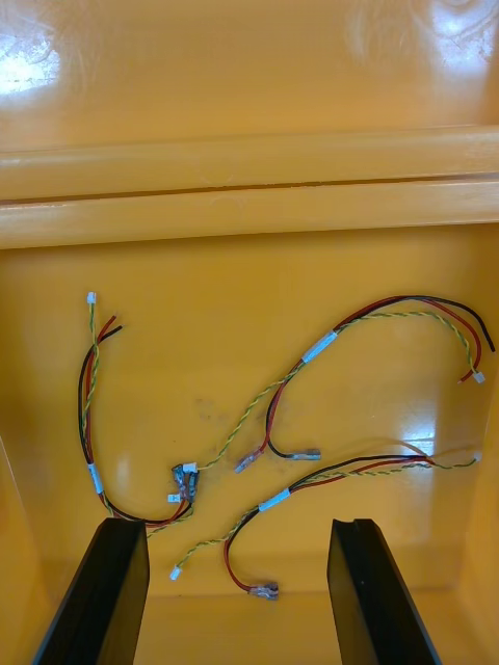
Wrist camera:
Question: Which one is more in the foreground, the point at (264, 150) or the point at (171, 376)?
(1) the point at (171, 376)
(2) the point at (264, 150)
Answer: (2) the point at (264, 150)

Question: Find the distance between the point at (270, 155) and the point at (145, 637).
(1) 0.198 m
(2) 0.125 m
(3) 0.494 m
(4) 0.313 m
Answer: (4) 0.313 m

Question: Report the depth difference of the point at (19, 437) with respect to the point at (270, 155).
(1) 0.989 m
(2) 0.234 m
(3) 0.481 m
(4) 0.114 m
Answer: (4) 0.114 m

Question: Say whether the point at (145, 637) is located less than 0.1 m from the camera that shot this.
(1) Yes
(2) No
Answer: (2) No

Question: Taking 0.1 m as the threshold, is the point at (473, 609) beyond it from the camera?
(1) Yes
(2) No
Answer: (1) Yes

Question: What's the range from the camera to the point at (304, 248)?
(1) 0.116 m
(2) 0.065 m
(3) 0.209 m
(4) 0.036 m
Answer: (3) 0.209 m

